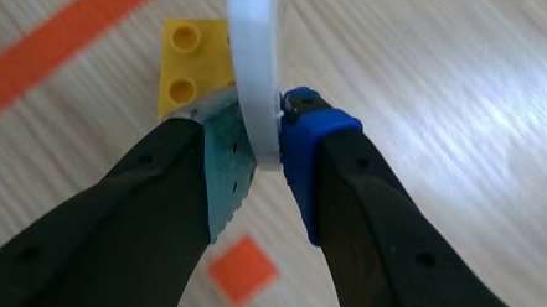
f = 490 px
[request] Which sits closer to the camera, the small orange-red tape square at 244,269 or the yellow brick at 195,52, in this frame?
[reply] the yellow brick
